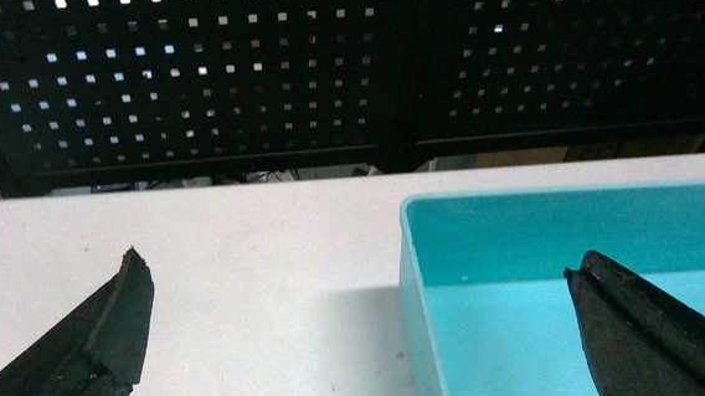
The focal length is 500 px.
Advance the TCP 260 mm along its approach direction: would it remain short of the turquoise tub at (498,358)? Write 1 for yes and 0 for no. 0
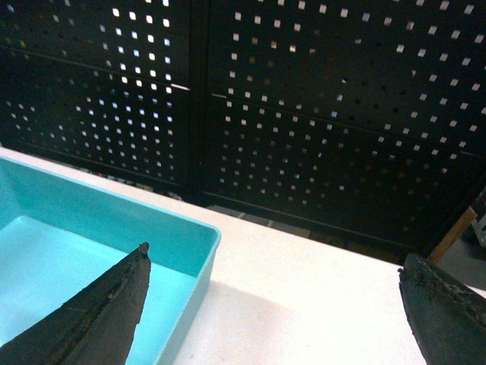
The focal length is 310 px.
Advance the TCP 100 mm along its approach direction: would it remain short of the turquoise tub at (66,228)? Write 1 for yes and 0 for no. 1
